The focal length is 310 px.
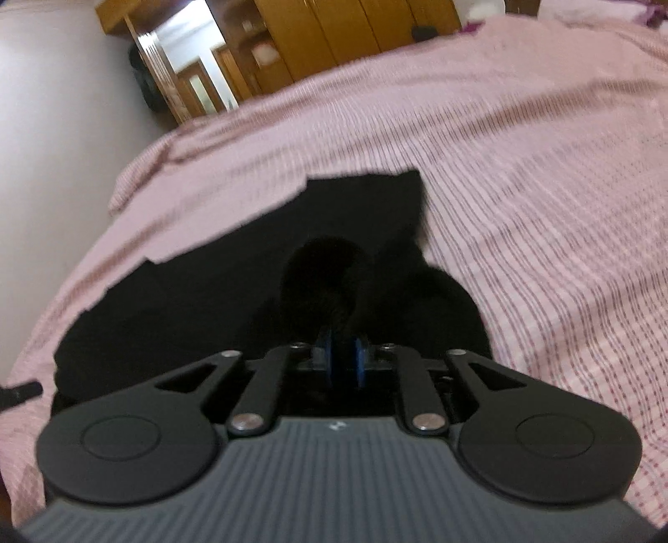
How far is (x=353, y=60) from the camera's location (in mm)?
2325

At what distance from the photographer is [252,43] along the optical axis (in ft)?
7.866

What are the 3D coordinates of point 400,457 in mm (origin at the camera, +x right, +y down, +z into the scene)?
(11, 35, 46)

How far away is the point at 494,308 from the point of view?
15.2 centimetres

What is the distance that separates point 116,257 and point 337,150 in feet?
1.499

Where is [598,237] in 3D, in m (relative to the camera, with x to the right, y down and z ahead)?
(0.171, -0.016, 0.151)

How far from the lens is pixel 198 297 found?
0.276 metres

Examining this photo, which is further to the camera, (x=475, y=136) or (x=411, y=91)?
(x=411, y=91)

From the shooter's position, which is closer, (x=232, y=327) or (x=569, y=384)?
(x=569, y=384)

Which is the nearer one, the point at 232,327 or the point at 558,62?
the point at 232,327

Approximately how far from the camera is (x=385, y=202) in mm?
271

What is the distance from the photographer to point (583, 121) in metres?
0.254

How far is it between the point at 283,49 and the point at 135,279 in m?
2.668

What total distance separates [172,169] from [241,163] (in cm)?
59.9

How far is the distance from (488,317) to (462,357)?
77mm

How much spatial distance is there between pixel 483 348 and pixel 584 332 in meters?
0.058

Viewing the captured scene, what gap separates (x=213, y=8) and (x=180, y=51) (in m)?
0.983

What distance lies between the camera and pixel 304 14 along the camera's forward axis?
6.682 feet

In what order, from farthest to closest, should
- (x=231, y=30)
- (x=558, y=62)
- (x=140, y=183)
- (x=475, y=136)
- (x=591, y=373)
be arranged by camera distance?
(x=231, y=30), (x=140, y=183), (x=558, y=62), (x=475, y=136), (x=591, y=373)

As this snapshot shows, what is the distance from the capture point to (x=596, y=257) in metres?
0.143

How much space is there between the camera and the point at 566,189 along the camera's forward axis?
7.67 inches

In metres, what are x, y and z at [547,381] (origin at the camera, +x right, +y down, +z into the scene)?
(0.099, 0.057, 0.115)

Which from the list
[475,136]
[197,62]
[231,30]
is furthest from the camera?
[197,62]
